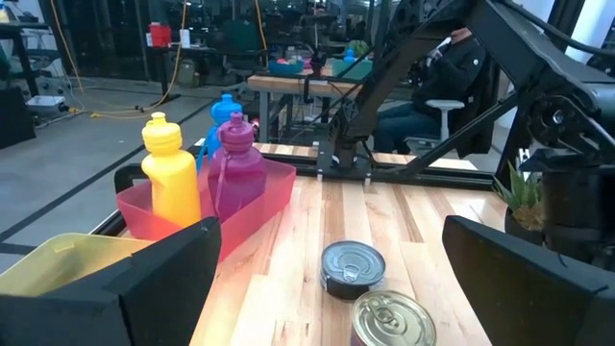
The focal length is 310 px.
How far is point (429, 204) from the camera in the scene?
0.631 meters

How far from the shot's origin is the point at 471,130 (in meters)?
0.644

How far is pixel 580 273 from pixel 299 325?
13.28 inches

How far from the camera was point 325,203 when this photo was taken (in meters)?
0.611

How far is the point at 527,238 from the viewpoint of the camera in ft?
1.577

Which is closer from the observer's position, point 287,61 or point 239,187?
point 239,187

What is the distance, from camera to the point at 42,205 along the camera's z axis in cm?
198.5

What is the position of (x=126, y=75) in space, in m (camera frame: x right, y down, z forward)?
(-2.619, -1.437, 4.410)

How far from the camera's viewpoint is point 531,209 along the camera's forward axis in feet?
1.573

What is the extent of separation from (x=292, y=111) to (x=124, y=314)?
9.075 ft

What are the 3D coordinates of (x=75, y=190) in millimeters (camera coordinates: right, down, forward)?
(-1647, 104, 2166)

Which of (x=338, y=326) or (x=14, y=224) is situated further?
(x=14, y=224)

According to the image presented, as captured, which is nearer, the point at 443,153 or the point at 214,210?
the point at 214,210

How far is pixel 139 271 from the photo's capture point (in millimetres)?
66

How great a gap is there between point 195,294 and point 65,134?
386.2cm

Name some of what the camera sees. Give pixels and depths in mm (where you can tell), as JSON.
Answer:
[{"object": "bottles", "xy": [177, 183], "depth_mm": 416}, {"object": "seated person", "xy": [452, 82]}]

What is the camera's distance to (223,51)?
3.548 m

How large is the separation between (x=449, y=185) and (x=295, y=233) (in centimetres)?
39.3
